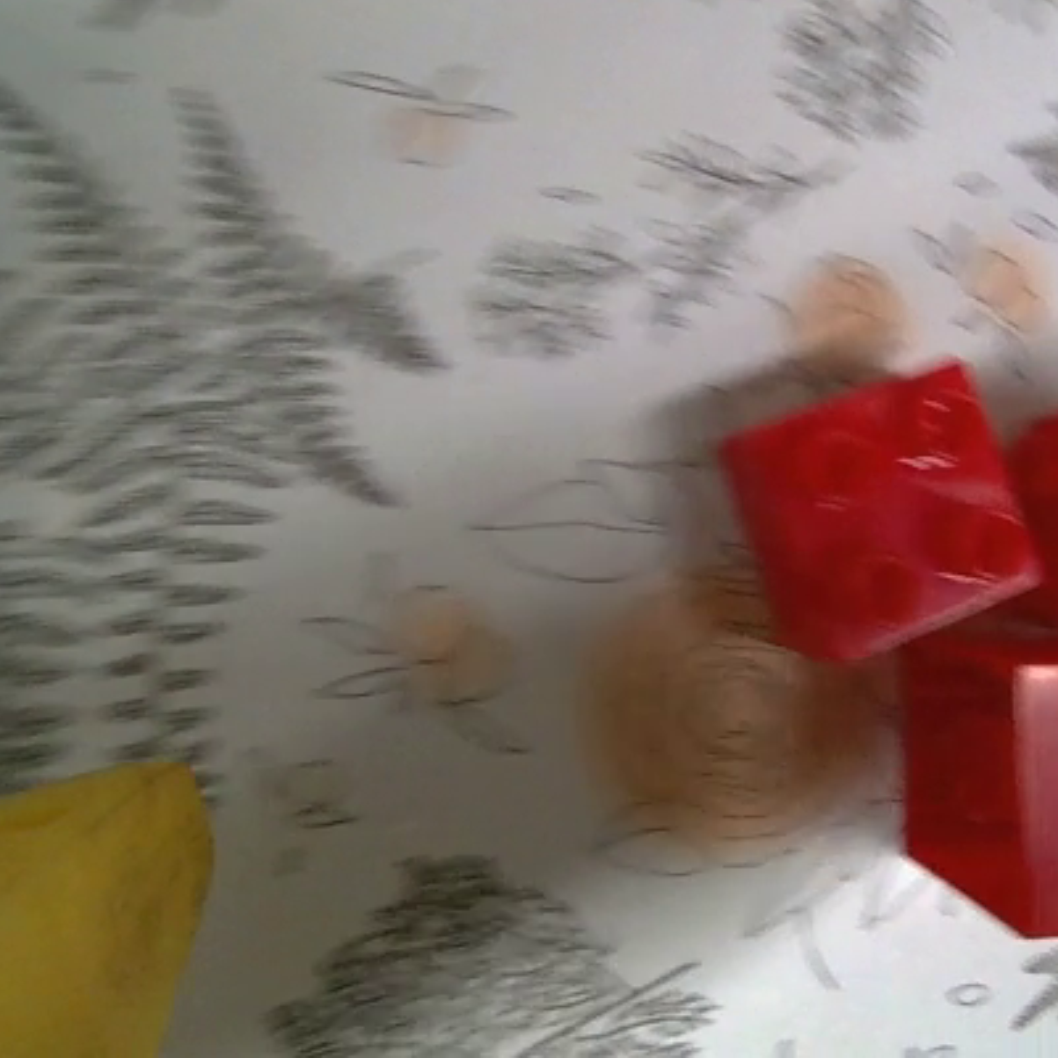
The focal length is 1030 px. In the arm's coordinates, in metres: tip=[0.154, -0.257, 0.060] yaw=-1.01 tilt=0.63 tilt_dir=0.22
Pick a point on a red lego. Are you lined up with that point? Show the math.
Red lego: at (874, 497)
Spot straight below the gripper: (604, 727)
Gap right in the picture ≈ 0.030 m
Gap up in the picture ≈ 0.029 m
Picture right, in the arm's axes = (cos(yaw), sin(yaw)) = (cos(-1.01), sin(-1.01)) = (0.532, -0.847)
Picture up, in the arm's axes = (-sin(yaw), cos(yaw)) = (0.847, 0.532)
Move = gap right * picture right + gap up * picture up = 0.030 * (0.532, -0.847) + 0.029 * (0.847, 0.532) = (0.041, -0.010) m
New position = tip + move = (0.154, -0.257) + (0.041, -0.010) = (0.195, -0.267) m
Length of the move = sqrt(0.041^2 + (-0.010)^2) = 0.042 m
Lined up (within 0.02 m)? 0.042 >= 0.02, so no
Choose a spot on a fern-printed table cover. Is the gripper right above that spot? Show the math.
Fern-printed table cover: at (333, 199)
Spot straight below the gripper: (604, 727)
Gap right in the picture ≈ -0.037 m
Gap up in the picture ≈ 0.071 m
Picture right, in the arm's axes = (cos(yaw), sin(yaw)) = (cos(-1.01), sin(-1.01)) = (0.532, -0.847)
Picture up, in the arm's axes = (-sin(yaw), cos(yaw)) = (0.847, 0.532)
Move = gap right * picture right + gap up * picture up = -0.037 * (0.532, -0.847) + 0.071 * (0.847, 0.532) = (0.040, 0.069) m
New position = tip + move = (0.154, -0.257) + (0.040, 0.069) = (0.194, -0.188) m
Length of the move = sqrt(0.040^2 + 0.069^2) = 0.080 m
Lined up (within 0.02 m)? 0.080 >= 0.02, so no
